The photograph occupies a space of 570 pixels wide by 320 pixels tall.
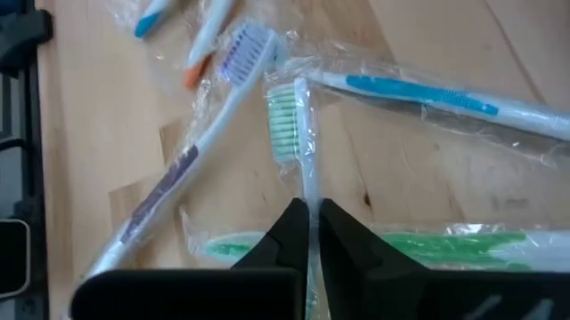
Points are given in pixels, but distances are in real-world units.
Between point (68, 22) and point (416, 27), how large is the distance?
0.245 m

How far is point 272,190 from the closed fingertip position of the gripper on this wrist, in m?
0.036

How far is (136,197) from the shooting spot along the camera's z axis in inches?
6.57

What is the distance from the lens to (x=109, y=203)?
0.172 m

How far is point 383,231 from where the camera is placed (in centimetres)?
12.2

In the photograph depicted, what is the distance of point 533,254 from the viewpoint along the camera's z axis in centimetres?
10.2

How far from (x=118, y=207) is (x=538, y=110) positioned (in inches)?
8.21

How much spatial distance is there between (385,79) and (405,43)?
0.074 feet

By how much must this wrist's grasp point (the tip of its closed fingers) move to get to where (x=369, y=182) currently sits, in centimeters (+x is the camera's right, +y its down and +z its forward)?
(2.7, -0.9, 1.8)

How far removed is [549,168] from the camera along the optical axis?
0.353ft

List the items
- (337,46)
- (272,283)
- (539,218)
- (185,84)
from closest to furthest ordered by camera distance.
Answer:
(272,283)
(539,218)
(337,46)
(185,84)

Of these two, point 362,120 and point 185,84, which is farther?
point 185,84

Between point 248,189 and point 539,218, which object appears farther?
point 248,189

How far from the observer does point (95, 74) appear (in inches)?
7.79

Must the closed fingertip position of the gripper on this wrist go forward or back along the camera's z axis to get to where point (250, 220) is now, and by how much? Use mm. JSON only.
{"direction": "forward", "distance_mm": 33}

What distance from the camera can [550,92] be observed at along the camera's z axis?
112 millimetres

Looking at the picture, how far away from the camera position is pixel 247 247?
13.6cm

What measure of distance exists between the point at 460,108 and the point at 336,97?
53 mm

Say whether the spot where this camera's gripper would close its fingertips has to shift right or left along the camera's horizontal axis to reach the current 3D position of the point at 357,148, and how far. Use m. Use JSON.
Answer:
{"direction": "right", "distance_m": 0.023}

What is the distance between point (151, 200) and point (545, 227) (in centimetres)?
17.8

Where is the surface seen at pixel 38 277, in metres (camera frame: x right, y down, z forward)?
(-0.146, 0.070, 0.171)

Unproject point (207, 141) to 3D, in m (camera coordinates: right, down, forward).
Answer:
(-0.041, -0.010, 0.154)

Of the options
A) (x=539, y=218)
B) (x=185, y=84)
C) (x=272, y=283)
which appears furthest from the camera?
(x=185, y=84)

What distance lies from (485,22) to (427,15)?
24 millimetres

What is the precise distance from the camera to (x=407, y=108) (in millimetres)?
128

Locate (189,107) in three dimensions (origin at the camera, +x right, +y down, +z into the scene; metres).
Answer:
(-0.055, -0.031, 0.167)

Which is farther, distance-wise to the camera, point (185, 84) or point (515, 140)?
point (185, 84)
